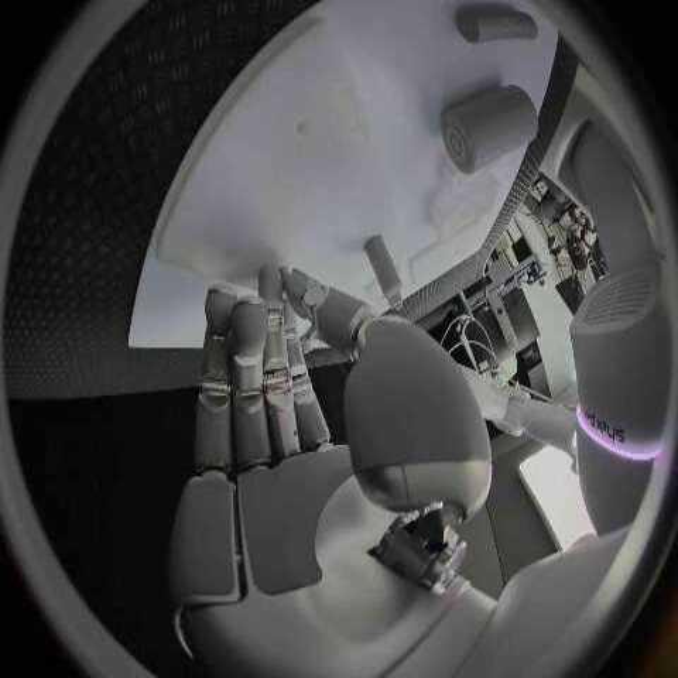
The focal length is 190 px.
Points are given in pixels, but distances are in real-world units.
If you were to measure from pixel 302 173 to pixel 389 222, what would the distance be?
0.295ft

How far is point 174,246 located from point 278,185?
58 millimetres

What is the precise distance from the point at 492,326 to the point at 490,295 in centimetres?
18.7

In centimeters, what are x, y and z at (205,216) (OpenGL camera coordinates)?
(-5.9, 4.4, -6.8)

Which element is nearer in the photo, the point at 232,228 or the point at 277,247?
the point at 232,228

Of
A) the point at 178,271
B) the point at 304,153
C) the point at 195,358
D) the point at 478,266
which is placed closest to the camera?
the point at 304,153

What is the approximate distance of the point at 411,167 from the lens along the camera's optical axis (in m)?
0.10

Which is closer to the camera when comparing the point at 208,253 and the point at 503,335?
the point at 208,253

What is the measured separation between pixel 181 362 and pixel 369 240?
9.67 inches

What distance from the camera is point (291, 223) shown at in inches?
3.93

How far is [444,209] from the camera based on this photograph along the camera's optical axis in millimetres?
150

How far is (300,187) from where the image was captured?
82mm

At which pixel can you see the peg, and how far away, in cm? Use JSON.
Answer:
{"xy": [383, 267], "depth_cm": 13.3}

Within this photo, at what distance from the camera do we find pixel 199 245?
7.8 cm

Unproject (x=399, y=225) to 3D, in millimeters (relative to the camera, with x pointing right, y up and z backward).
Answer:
(58, 79, -150)

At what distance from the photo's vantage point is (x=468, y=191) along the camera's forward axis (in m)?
0.13

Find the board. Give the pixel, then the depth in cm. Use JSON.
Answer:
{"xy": [326, 157], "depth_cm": 7.4}

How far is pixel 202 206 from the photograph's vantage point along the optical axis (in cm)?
6.4

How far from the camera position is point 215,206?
0.07m
